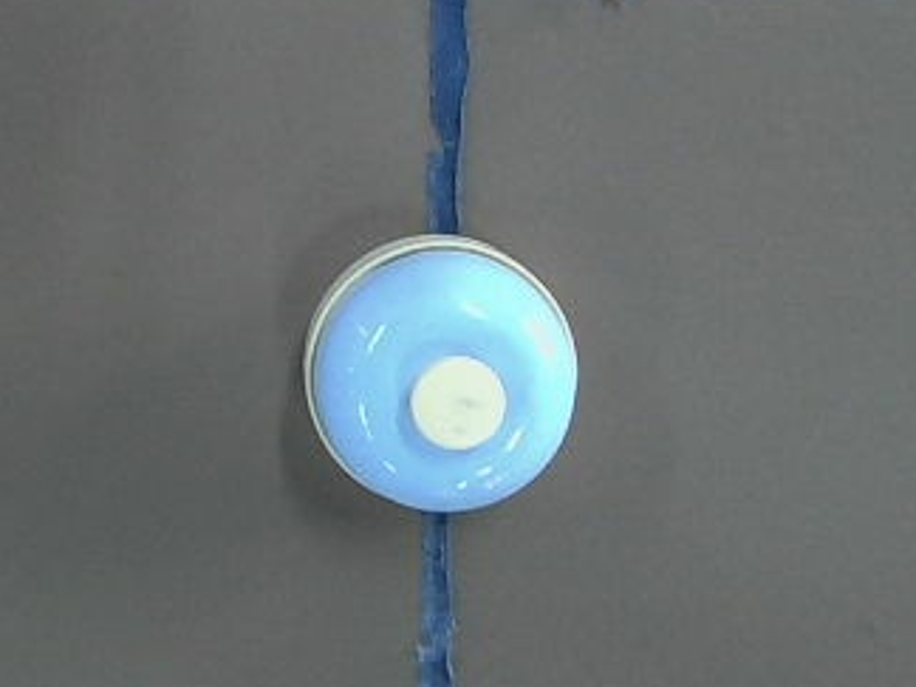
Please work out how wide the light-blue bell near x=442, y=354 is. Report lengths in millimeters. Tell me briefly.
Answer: A gripper closing on the light-blue bell near x=442, y=354 needs an opening of about 60 mm.
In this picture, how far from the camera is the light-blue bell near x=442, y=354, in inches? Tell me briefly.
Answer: Measured from the camera, the light-blue bell near x=442, y=354 is 11.1 in away.
